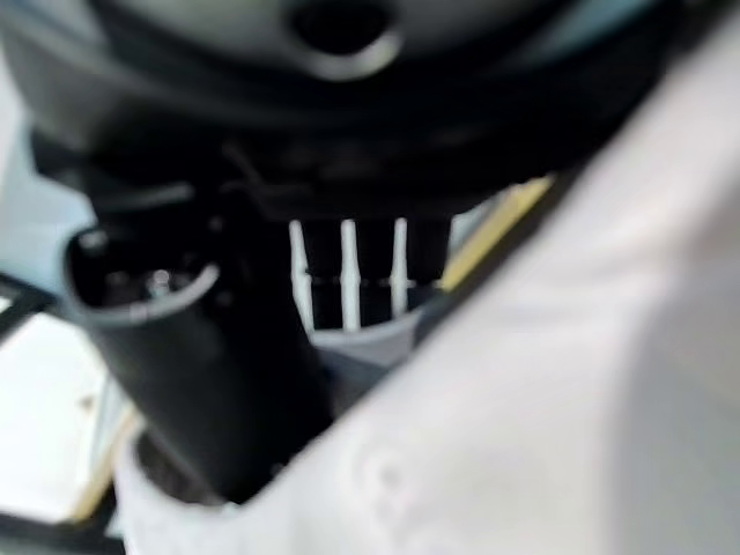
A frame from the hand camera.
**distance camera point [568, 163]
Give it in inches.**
~2.4in

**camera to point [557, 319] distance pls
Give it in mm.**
~55mm

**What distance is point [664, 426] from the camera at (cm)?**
~4.8cm

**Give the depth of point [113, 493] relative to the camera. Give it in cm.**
~29.6cm

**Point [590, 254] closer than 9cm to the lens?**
Yep

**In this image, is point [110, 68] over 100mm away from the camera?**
Nope

